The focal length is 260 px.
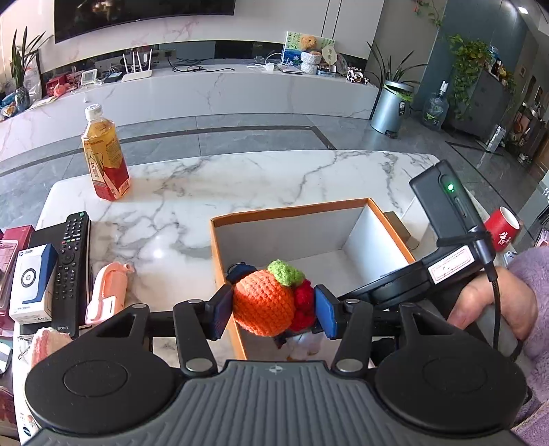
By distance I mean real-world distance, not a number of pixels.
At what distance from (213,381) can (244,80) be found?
65.95 inches

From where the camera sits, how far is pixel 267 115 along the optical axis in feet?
5.327

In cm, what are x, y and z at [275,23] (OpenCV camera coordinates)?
(-0.1, -140.6, 133.1)

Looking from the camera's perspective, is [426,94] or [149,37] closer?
[149,37]

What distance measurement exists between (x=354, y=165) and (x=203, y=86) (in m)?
1.224

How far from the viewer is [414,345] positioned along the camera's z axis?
0.062 meters

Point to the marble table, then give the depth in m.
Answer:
(240, 178), 0.495 m

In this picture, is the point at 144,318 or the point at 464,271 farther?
the point at 464,271

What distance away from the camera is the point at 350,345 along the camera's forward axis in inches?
2.64

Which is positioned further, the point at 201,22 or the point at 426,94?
the point at 426,94

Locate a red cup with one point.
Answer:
(503,228)

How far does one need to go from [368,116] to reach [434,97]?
0.962 m

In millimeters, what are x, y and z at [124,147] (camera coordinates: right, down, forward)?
(-838, -456, 1193)

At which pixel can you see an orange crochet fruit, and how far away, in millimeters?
(264,302), 124 millimeters

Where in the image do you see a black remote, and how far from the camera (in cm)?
[70,268], 27.7 cm

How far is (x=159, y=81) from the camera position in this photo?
4.034 ft

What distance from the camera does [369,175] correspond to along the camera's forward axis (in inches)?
22.71

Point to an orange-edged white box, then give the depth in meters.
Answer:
(292, 211), 0.299 meters

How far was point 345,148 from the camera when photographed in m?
1.476

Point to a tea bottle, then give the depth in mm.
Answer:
(103, 154), 334 mm

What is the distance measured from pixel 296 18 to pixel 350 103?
780 millimetres

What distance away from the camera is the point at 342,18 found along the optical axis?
1.375 m

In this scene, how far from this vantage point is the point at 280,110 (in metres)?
1.648
